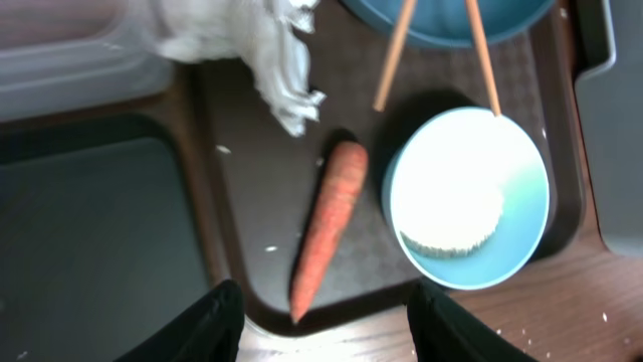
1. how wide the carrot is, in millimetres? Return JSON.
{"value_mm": 23}
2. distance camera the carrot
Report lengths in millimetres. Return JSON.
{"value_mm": 217}
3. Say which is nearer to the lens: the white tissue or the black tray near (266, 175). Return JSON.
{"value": "white tissue"}
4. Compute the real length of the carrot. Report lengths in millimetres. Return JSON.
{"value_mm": 126}
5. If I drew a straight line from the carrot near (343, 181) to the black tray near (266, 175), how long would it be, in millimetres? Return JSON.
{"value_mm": 56}
